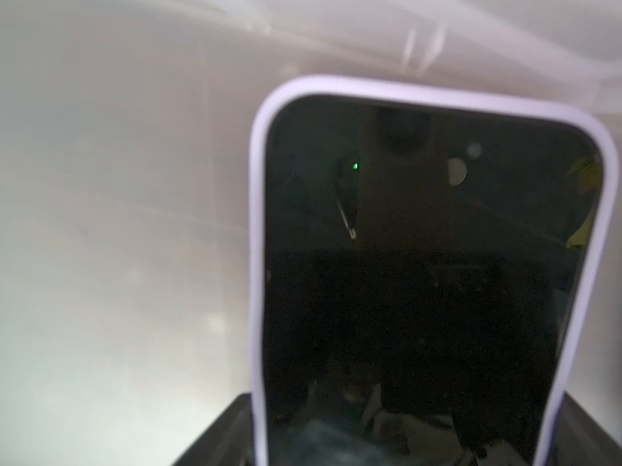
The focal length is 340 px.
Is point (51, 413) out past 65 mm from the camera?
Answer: Yep
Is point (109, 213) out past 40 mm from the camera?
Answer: Yep
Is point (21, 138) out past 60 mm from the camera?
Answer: Yep
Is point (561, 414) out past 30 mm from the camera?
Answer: Yep
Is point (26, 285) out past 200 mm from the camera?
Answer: Nope
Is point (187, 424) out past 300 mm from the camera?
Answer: Nope
